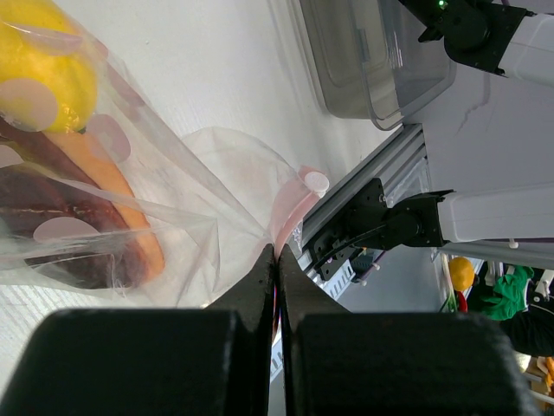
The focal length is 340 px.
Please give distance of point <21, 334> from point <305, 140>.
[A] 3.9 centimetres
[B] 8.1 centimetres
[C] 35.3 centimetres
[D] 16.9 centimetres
C
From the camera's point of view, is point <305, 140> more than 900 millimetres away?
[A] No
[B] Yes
A
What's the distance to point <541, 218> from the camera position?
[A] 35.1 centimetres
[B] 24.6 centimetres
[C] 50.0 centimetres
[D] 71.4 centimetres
A
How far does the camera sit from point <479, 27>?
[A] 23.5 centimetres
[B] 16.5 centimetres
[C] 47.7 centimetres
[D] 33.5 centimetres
D
